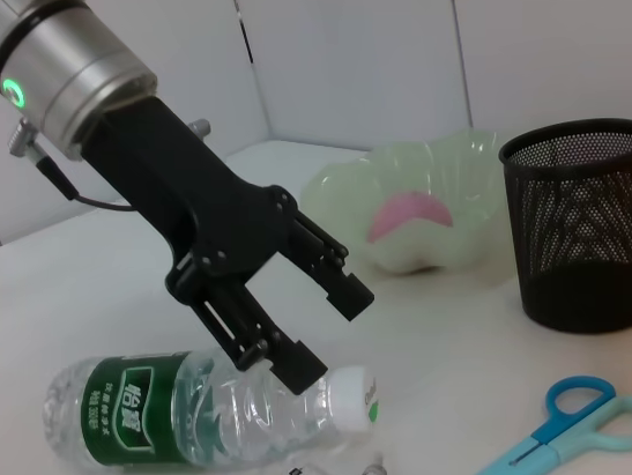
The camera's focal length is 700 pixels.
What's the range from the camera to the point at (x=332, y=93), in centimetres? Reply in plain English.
About 88.2 centimetres.
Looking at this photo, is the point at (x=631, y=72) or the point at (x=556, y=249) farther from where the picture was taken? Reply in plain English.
the point at (x=631, y=72)
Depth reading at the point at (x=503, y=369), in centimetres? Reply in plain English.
I'd say 39.4 centimetres.
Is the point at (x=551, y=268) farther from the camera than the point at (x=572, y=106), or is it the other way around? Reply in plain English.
Looks like the point at (x=572, y=106).
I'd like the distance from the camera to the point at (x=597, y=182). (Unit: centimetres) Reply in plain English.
Around 36.8 centimetres.
